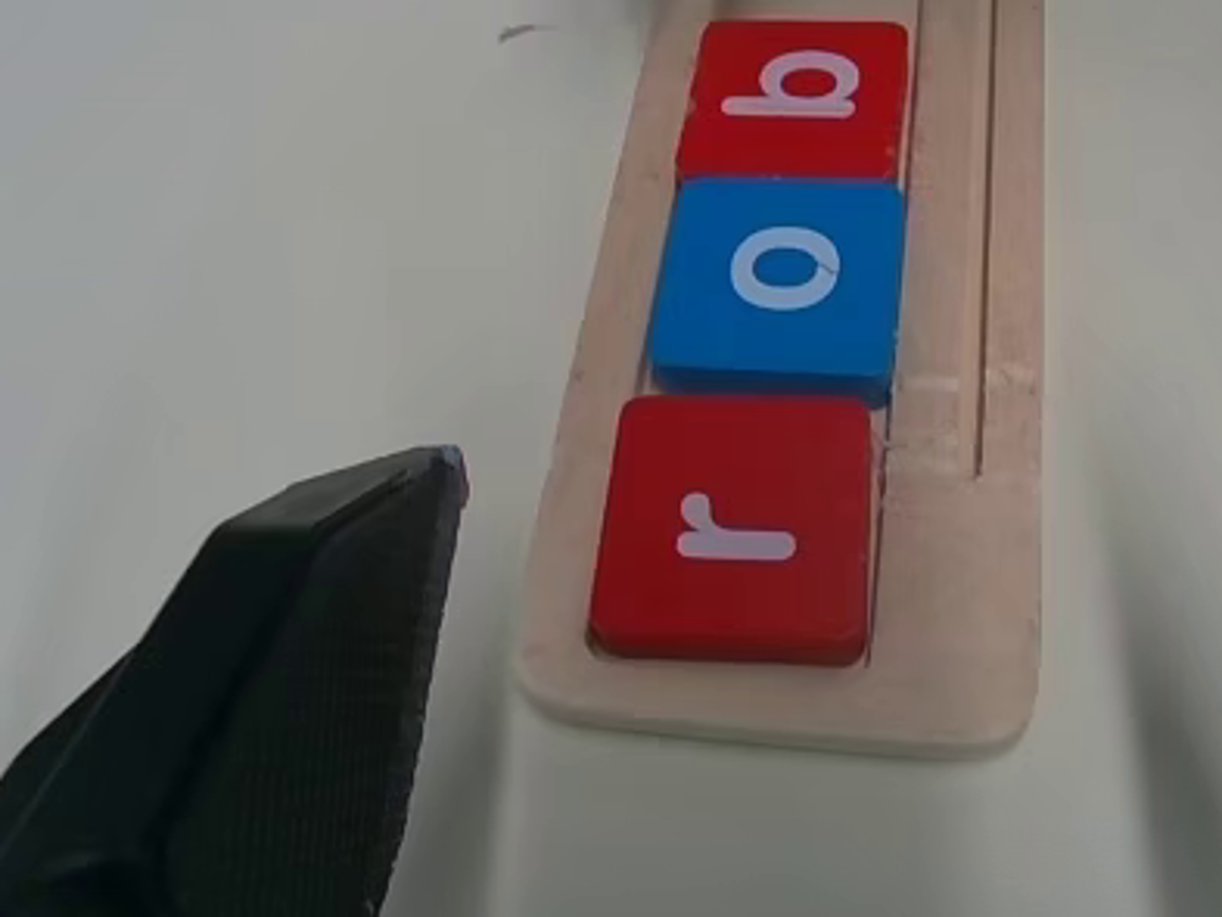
If the camera's axes are x right, y down, z forward, what are the coordinates of the blue tile relative to the camera, in mm? (0, -12, 144)
